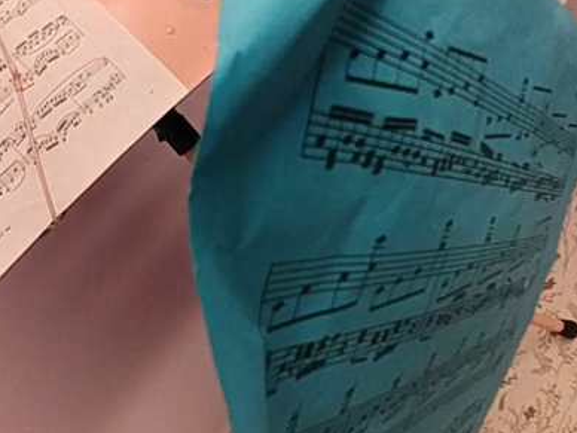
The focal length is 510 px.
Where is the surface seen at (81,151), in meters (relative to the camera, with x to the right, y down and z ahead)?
(-0.134, -0.042, 0.307)

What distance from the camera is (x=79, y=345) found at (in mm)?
669

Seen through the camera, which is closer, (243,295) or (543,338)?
(243,295)

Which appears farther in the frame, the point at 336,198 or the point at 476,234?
the point at 476,234

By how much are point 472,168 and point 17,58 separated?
1.022ft

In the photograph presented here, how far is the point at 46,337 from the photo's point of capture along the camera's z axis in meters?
0.64

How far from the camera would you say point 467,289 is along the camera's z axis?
12.5cm

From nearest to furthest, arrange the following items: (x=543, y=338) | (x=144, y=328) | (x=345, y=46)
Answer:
(x=345, y=46)
(x=543, y=338)
(x=144, y=328)

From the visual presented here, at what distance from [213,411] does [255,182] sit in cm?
78.9

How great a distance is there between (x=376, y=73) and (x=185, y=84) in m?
0.30

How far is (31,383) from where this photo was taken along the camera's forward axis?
0.61 m

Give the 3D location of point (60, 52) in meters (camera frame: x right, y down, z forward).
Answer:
(-0.157, -0.114, 0.315)

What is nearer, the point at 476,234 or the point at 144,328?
the point at 476,234

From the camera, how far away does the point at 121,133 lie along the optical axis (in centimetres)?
32.2

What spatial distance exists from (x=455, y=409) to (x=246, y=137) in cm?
13.1

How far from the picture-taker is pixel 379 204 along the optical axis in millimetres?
88

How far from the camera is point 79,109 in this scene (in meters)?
0.31

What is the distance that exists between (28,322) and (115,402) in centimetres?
17.3

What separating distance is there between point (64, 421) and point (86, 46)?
53.7 cm

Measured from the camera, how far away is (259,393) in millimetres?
75

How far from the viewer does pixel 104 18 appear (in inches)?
13.29

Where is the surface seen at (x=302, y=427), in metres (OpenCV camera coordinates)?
(0.003, 0.043, 0.097)

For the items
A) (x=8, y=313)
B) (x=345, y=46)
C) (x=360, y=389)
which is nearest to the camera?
(x=345, y=46)
